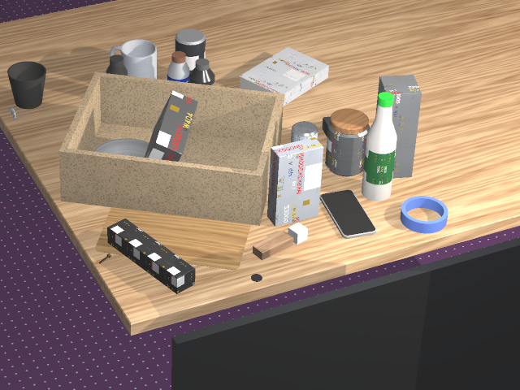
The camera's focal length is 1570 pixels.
- is the bottle seen at [380, 152] over 0.034 m wide
True or false?
- True.
